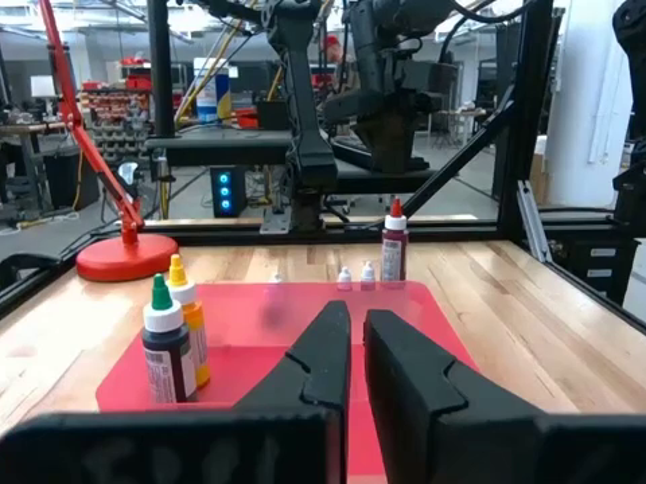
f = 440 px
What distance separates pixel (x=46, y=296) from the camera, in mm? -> 611 millimetres
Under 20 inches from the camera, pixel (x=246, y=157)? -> no
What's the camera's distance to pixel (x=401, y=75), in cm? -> 51.5 centimetres
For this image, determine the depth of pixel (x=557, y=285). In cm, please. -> 61.7 centimetres
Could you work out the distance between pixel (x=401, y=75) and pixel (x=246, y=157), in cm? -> 52.3 centimetres
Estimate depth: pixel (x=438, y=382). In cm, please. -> 6.7 centimetres
